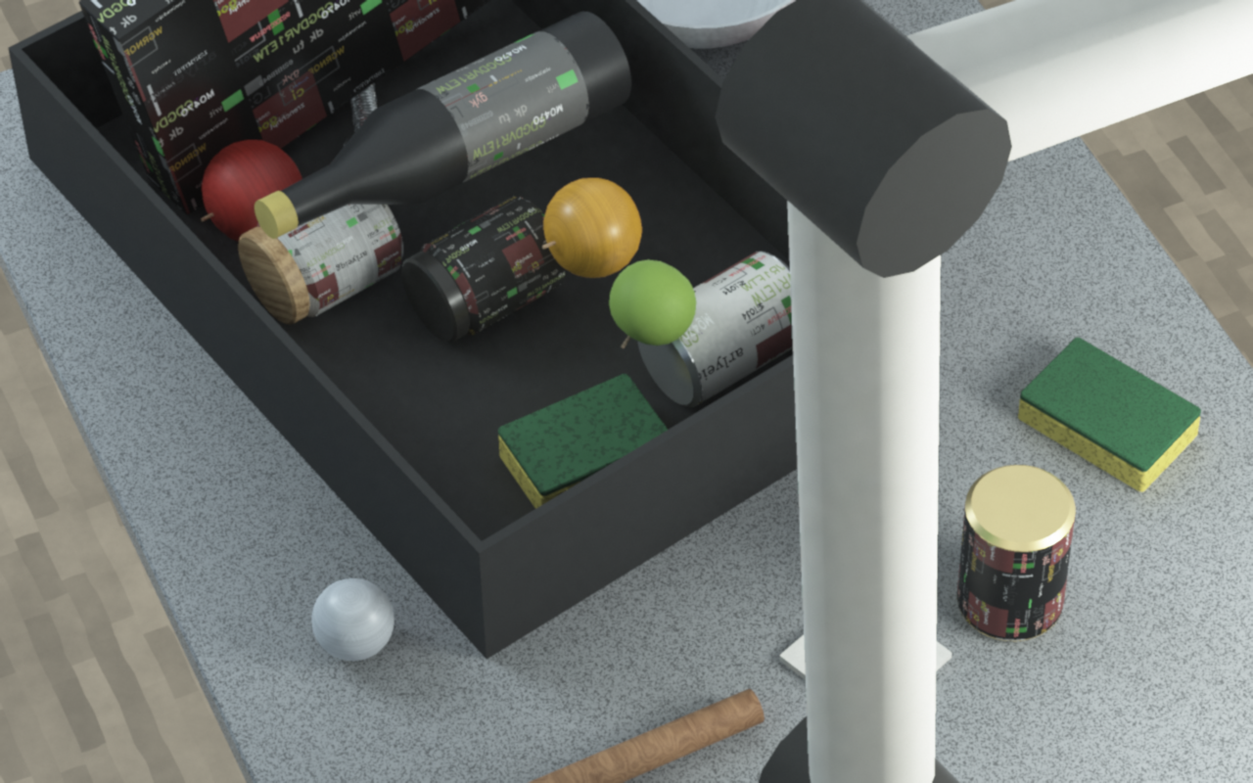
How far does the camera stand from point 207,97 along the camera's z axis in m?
2.810

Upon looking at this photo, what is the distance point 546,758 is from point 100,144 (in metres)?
0.577

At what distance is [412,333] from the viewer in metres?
2.801

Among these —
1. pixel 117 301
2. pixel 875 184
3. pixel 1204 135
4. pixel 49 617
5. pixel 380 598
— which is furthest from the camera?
pixel 1204 135

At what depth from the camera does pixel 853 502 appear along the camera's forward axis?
2072mm

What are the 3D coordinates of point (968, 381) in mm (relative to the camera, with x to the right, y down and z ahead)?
(249, -7, 2769)

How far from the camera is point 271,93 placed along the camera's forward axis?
2854mm

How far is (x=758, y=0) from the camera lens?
9.898 ft

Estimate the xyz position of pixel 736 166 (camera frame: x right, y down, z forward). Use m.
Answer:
(0.082, -0.168, 2.838)

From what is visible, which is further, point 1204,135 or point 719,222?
point 1204,135

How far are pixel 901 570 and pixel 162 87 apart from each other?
873 millimetres

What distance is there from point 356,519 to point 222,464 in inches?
4.37

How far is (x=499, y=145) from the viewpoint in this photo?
277.3cm

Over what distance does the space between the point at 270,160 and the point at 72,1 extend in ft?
5.407

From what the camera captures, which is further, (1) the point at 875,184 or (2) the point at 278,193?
(2) the point at 278,193

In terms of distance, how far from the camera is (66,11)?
438.2 cm

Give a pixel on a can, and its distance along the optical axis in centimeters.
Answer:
(1015, 552), 253.6 centimeters

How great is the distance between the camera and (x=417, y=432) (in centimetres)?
274.0
